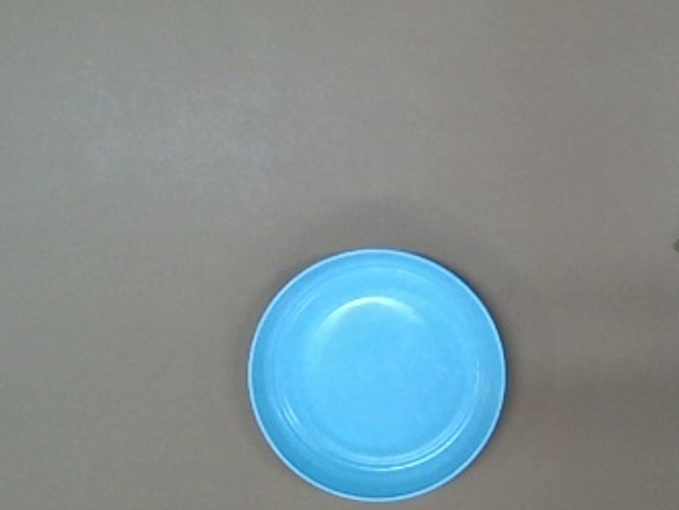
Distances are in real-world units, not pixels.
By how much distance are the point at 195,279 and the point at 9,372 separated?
0.556 feet

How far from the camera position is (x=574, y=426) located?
628mm

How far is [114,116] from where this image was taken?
664 mm

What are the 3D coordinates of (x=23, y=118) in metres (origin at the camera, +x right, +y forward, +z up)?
(-0.244, 0.674, 0.107)

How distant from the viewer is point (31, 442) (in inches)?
27.26

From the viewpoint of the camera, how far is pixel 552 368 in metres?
0.628

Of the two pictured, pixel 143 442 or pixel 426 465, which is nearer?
pixel 426 465

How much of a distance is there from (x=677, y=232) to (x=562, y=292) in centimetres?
10.4

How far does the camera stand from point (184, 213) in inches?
26.03

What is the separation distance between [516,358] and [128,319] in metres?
0.313

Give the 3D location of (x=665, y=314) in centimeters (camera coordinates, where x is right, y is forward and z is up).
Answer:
(26.2, 61.2, -4.8)

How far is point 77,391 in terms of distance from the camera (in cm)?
68.4

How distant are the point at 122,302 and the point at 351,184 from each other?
0.677 ft

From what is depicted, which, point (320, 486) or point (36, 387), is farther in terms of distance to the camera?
point (36, 387)

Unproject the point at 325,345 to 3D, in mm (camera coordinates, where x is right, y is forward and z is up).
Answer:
(-9, 648, -72)

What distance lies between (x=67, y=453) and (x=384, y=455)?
0.259 meters

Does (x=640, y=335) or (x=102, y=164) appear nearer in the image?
(x=640, y=335)

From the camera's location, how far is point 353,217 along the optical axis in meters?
0.643

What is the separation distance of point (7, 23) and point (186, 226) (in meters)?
0.209

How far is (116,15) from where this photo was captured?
658mm

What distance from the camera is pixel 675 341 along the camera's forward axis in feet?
2.009
